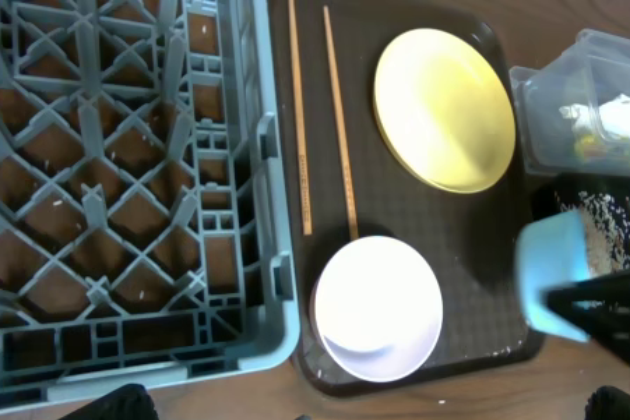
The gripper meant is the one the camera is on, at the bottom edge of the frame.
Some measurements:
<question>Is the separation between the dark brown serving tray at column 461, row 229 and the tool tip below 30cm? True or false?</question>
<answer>False.</answer>
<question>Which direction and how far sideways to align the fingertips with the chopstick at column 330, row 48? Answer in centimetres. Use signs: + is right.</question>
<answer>-3.3</answer>
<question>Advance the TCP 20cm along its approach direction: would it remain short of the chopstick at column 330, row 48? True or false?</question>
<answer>True.</answer>
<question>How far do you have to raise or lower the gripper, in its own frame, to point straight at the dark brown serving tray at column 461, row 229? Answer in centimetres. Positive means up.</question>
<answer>-12.2</answer>
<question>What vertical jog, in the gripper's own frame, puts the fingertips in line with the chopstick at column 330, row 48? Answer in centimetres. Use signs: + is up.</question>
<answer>5.6</answer>
